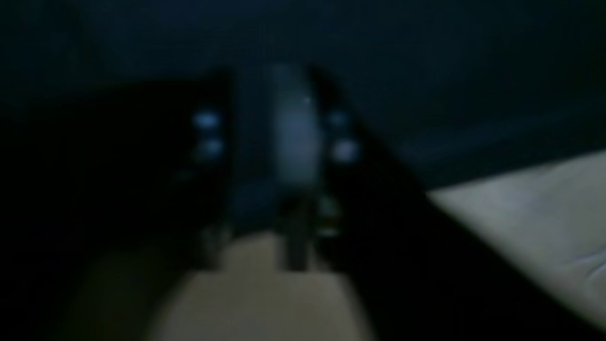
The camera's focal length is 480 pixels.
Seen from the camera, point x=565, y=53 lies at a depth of 0.130 m.
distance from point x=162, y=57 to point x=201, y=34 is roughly 0.015 m
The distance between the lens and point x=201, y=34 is 0.128 m.
